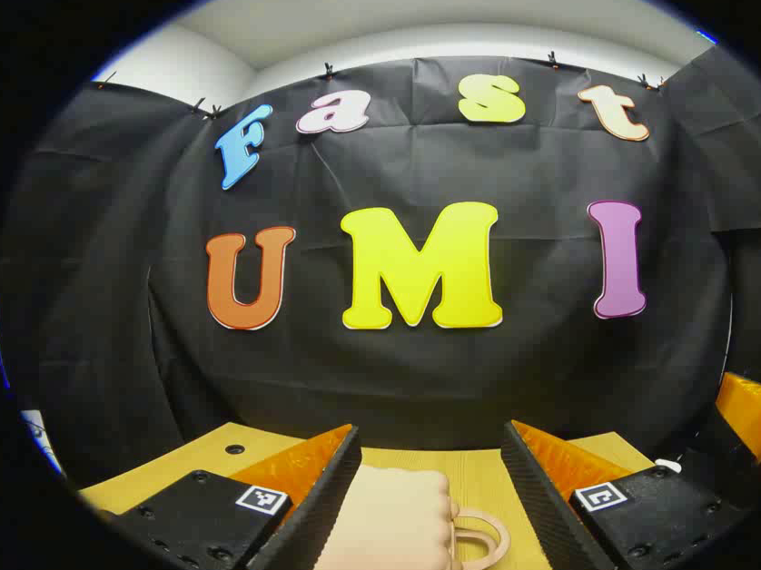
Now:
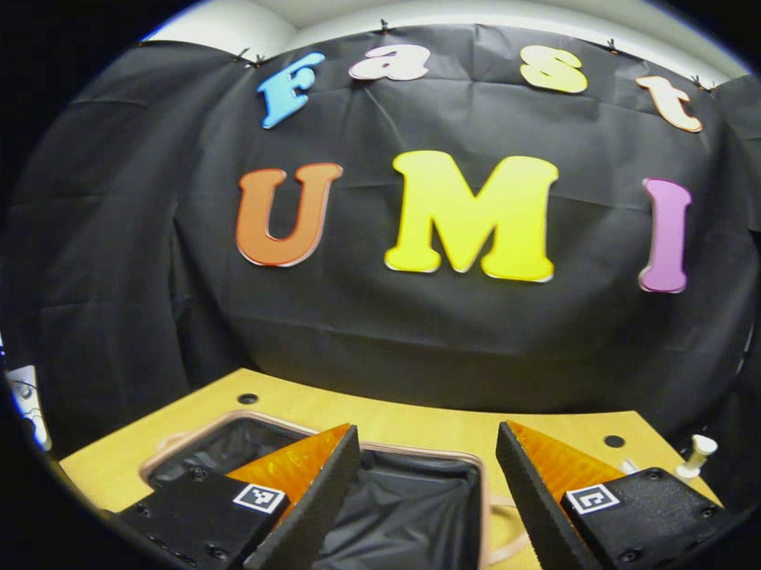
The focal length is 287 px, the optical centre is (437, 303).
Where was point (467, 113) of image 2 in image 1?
[407, 162]
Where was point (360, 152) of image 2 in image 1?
[311, 212]
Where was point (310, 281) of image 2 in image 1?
[278, 343]
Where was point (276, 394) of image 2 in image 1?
[261, 444]
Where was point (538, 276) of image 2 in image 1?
[489, 321]
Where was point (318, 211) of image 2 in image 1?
[278, 276]
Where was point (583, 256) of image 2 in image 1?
[533, 294]
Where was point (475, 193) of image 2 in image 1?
[419, 247]
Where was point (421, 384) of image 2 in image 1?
[394, 430]
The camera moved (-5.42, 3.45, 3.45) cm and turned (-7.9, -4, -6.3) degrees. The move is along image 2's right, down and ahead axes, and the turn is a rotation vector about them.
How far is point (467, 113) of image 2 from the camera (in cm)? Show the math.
In image 1: (407, 162)
Lens distortion: too large to triangulate
Depth by eye ≈ 51.0 cm
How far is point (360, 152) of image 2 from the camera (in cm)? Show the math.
In image 1: (311, 212)
Lens distortion: too large to triangulate
Depth by eye ≈ 54.5 cm
